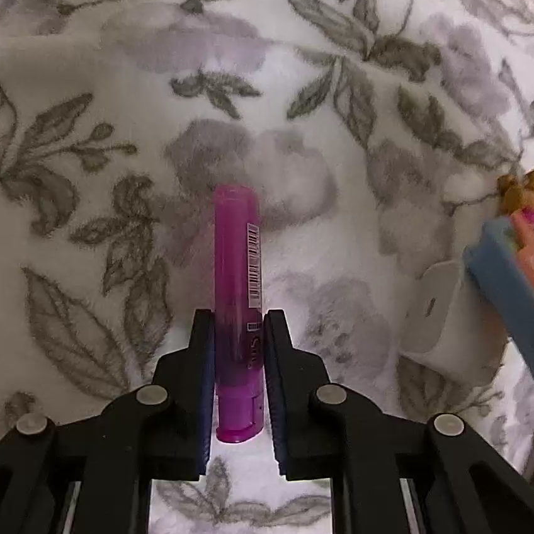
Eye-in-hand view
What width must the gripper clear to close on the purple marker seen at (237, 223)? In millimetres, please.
14 millimetres

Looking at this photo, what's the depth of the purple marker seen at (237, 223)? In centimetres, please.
11.8 centimetres

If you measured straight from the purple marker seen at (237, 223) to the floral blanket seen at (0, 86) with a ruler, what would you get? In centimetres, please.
11.7 centimetres

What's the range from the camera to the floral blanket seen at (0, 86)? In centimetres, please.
13.6 centimetres

